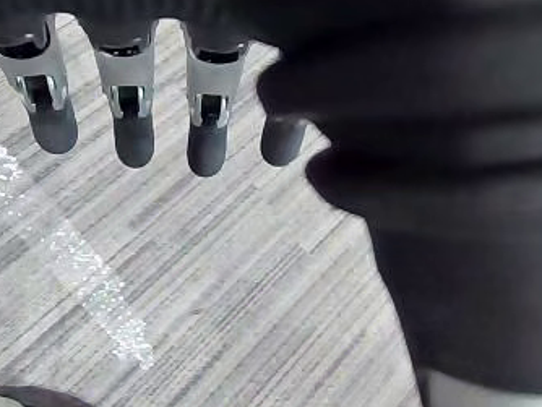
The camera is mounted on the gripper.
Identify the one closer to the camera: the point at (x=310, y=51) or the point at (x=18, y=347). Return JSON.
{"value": "point at (x=310, y=51)"}
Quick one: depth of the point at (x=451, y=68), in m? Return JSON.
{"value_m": 0.056}
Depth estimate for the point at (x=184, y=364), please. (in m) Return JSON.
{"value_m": 0.594}
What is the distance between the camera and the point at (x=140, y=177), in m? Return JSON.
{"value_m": 0.593}
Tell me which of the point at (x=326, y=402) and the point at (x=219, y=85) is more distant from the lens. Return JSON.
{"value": "point at (x=326, y=402)"}
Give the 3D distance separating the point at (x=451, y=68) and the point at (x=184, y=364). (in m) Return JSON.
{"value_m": 0.591}
